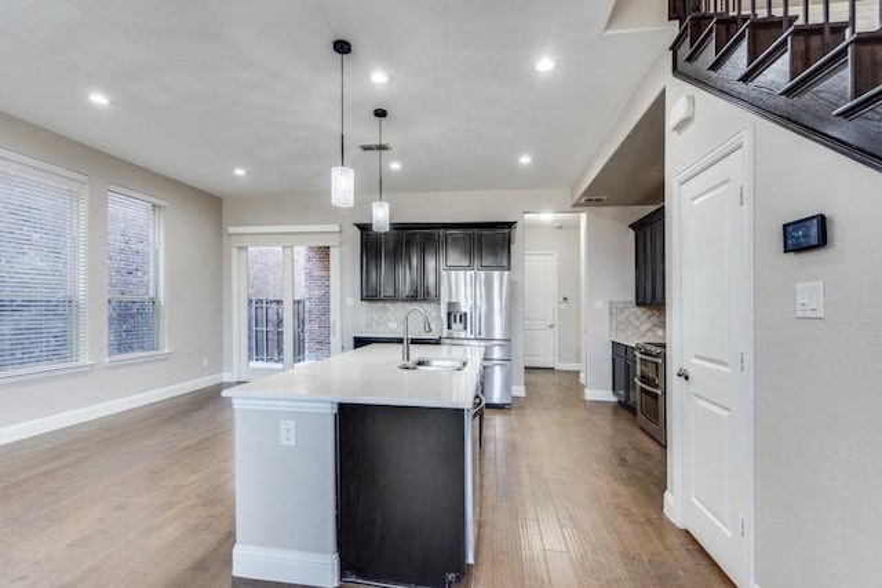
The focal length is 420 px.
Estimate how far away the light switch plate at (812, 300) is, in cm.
144.2
